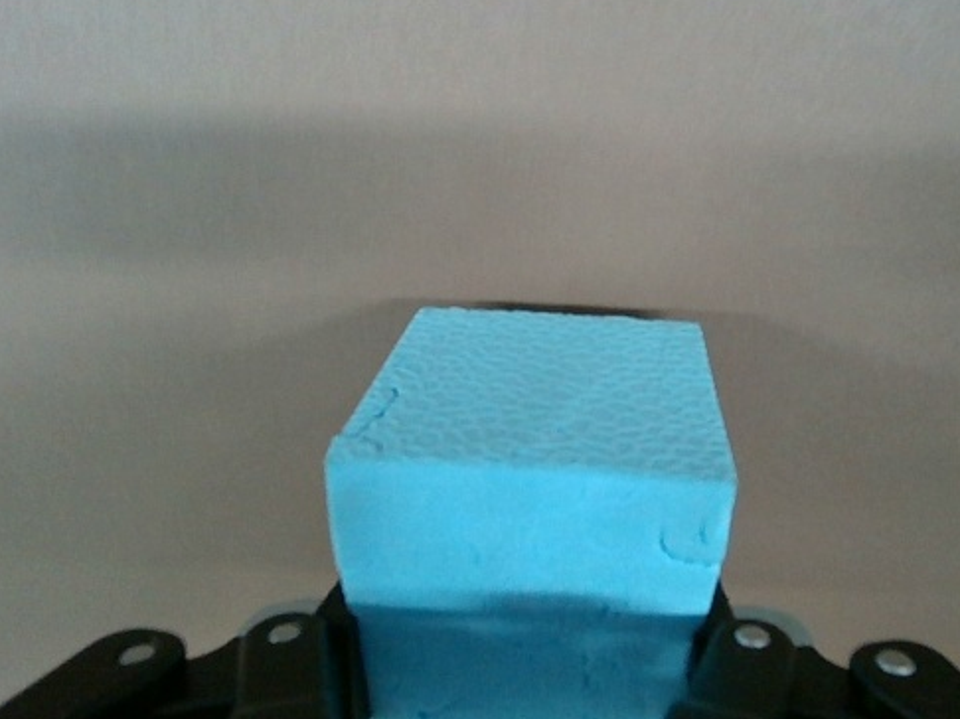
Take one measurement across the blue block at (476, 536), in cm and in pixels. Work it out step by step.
True span ≈ 5.7 cm
Edge pixels: (332, 536), (727, 536)
Apparent span = 727 - 332 = 395 px
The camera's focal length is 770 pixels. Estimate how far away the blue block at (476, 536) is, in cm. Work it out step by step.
Depth = focal length · true span / apparent span = 770 · 5.7 / 395 = 11.1 cm
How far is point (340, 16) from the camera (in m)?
0.159
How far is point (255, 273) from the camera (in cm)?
17.7
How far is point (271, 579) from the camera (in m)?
0.205
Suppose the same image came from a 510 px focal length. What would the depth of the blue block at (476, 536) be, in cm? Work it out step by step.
Depth = focal length · true span / apparent span = 510 · 5.7 / 395 = 7.4 cm
